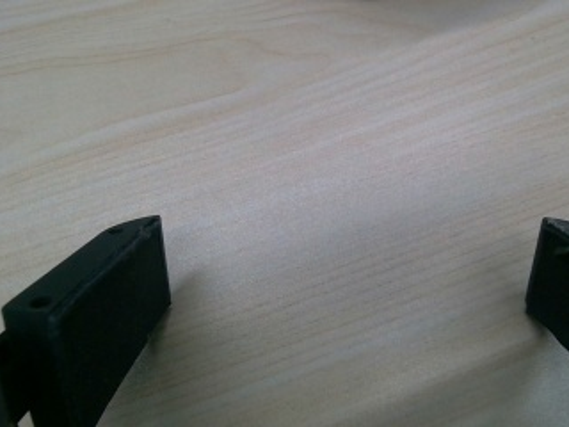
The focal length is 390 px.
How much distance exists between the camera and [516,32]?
13.9cm

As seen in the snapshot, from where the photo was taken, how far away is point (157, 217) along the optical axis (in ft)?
0.29

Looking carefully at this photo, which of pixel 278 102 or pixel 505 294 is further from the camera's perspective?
pixel 278 102

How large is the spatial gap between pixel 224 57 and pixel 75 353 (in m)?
0.11

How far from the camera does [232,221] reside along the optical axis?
11.3 centimetres

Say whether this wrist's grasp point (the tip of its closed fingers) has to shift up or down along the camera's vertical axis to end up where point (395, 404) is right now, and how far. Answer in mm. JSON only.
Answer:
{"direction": "down", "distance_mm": 37}

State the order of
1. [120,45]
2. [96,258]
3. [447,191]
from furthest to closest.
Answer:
1. [120,45]
2. [447,191]
3. [96,258]

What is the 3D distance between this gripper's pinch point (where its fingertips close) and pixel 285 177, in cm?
2.6

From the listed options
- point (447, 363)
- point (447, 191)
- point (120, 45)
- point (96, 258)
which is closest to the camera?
point (96, 258)

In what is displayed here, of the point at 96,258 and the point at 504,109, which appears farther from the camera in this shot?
the point at 504,109

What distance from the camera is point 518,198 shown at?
0.11 metres

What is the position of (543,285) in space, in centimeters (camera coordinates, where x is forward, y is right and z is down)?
(8.0, 5.6, 1.6)

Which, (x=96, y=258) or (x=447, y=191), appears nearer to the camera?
(x=96, y=258)

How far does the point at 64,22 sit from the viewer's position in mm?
157

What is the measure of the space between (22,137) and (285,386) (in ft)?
0.38

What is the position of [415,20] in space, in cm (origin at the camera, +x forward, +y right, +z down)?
(14.6, 5.1, -7.5)

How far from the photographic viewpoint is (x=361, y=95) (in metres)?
0.13

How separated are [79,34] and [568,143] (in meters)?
0.18

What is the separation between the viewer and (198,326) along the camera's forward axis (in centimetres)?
10.0

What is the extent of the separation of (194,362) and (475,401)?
0.224 feet

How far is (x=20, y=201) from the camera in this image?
12.1 cm

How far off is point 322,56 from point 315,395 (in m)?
0.11

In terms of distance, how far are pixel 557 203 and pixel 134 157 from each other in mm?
130

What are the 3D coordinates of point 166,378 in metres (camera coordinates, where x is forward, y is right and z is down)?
(0.096, -0.028, 0.040)

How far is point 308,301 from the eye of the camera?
10.1 centimetres

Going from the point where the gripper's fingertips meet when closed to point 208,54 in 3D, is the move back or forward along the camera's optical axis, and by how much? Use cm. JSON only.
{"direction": "forward", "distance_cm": 3.2}

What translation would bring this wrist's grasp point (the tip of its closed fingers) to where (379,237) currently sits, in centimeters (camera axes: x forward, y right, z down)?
(-0.5, 0.9, -0.1)
